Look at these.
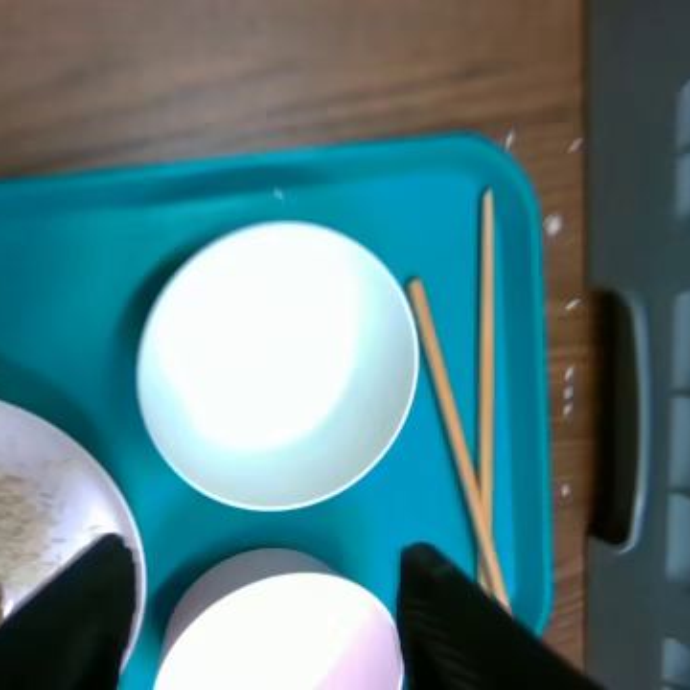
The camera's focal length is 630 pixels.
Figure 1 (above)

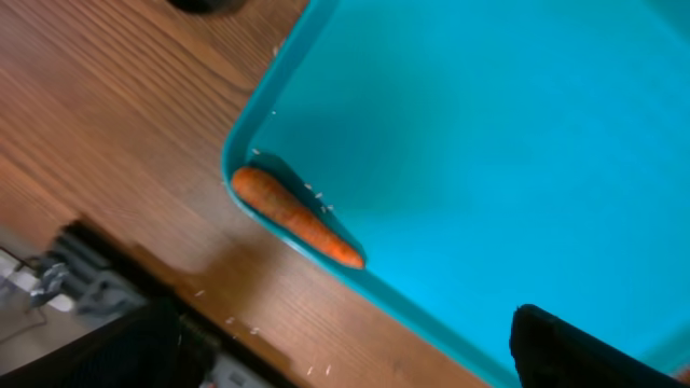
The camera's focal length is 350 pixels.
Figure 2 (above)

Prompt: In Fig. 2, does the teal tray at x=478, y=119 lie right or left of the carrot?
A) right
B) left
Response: A) right

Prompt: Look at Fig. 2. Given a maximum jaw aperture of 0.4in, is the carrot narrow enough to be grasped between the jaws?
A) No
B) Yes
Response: A) No

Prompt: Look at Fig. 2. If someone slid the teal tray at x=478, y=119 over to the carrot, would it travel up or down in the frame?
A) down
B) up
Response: A) down

